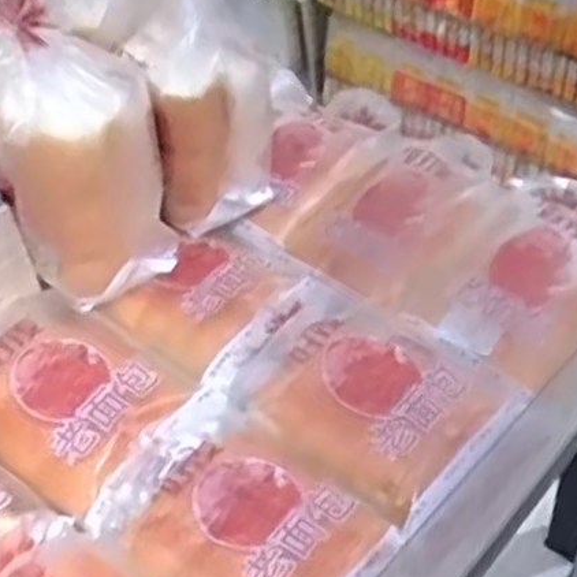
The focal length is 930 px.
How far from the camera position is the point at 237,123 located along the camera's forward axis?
80.3 cm

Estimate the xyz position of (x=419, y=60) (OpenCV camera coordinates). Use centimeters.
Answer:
(29.4, -51.3, 206.3)

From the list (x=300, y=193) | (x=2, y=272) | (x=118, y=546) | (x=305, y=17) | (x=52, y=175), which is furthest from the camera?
(x=305, y=17)

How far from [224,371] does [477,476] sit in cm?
21.1

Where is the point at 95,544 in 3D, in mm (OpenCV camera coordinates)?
(-128, 170, 644)

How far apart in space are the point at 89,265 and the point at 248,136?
0.590 feet

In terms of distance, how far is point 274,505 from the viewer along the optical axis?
25.21 inches

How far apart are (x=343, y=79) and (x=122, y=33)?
1.552 m

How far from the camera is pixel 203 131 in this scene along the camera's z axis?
2.549ft

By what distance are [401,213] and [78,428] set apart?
0.322 meters

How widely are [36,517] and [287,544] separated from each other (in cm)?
18.0

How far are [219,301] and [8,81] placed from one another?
0.760 ft

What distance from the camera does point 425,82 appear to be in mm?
2085

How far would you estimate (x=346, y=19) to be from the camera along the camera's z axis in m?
2.131

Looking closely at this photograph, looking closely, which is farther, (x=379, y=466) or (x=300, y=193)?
(x=300, y=193)

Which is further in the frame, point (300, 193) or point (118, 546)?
point (300, 193)

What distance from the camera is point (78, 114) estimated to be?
67.9cm

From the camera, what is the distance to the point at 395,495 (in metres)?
0.655

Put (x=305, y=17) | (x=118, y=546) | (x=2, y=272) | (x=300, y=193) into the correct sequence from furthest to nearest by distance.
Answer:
(x=305, y=17) → (x=300, y=193) → (x=2, y=272) → (x=118, y=546)

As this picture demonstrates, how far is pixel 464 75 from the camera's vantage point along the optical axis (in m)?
2.001

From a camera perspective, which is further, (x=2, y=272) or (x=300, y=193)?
(x=300, y=193)

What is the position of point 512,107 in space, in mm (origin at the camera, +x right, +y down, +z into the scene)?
(482, -391, 1966)

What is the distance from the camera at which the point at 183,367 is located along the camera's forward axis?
758 mm
